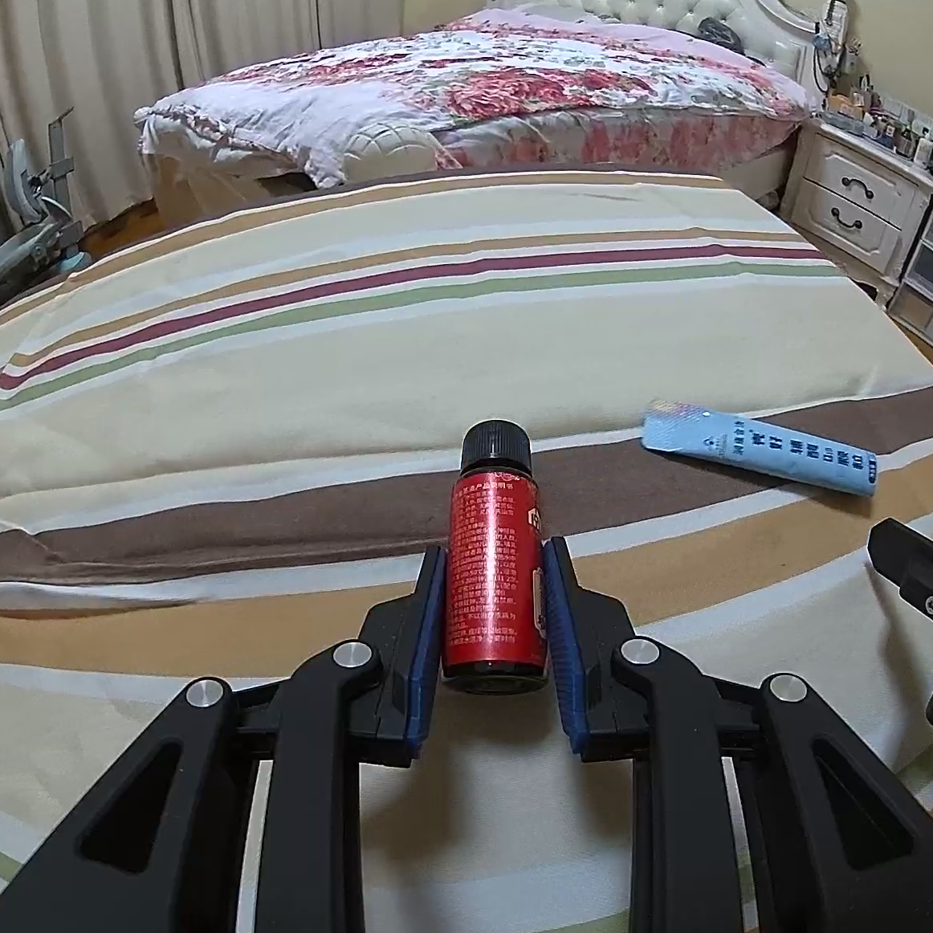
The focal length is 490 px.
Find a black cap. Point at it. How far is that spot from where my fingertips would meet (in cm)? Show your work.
Where the fingertips would meet: at (493, 566), depth ≈ 13.1 cm
Black cap: at (494, 440), depth ≈ 13.1 cm
Ahead = object depth - fingertip depth = 13.1 - 13.1 = 0.0 cm
Right of the fingertips ≈ 0.0 cm
Down from the fingertips ≈ -3.4 cm
Distance = sqrt(ahead^2 + right^2 + down^2) = sqrt(0.0^2 + 0.0^2 + (-3.4)^2) = 3.4 cm
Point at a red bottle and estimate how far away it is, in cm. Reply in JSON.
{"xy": [494, 621], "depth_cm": 9.8}
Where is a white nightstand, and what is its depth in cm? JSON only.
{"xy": [855, 197], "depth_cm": 119.3}
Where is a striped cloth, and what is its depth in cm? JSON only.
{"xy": [177, 466], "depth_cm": 15.3}
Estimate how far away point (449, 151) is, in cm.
47.8
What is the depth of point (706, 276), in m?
0.230
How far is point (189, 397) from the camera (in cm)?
17.5
